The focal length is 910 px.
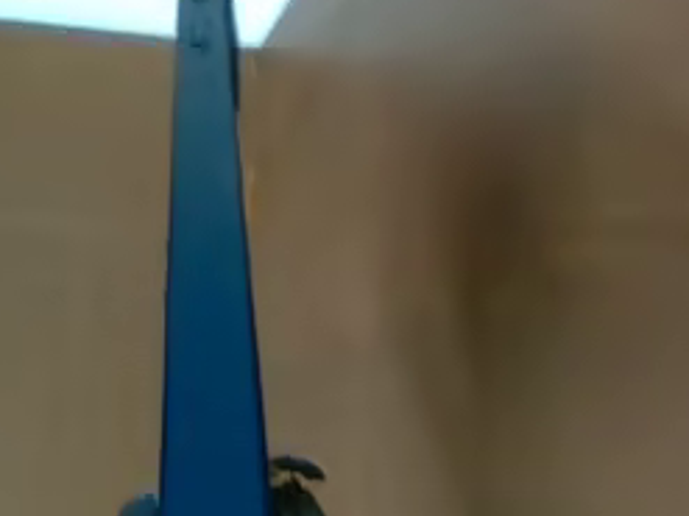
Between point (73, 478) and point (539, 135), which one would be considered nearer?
point (539, 135)

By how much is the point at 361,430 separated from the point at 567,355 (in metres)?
0.242

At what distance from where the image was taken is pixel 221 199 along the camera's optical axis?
89 mm

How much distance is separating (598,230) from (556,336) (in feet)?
0.168

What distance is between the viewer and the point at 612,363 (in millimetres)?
372

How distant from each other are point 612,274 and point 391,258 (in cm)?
23.3

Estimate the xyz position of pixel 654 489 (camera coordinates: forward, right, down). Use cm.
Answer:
(34.3, 10.7, 8.1)

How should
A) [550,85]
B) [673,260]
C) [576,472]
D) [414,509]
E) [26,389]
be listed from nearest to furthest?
1. [673,260]
2. [576,472]
3. [550,85]
4. [414,509]
5. [26,389]

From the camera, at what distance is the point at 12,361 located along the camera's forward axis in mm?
851

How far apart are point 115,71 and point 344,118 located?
1.110 feet

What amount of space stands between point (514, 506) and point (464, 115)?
0.686ft

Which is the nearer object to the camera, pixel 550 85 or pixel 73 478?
pixel 550 85

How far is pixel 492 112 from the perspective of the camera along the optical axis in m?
0.487

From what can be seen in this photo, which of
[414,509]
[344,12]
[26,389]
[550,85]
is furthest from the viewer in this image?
[26,389]

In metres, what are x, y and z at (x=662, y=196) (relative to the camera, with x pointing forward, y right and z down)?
(0.355, 0.114, -0.023)

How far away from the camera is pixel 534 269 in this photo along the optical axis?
0.434 m

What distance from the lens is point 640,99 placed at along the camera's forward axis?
37.2cm

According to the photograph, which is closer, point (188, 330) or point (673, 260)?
point (188, 330)

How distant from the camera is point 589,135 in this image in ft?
1.314

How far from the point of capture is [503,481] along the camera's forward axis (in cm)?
44.0

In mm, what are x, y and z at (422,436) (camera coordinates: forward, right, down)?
(526, 41, 100)

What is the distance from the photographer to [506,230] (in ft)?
1.506

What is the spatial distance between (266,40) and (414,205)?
1.665ft
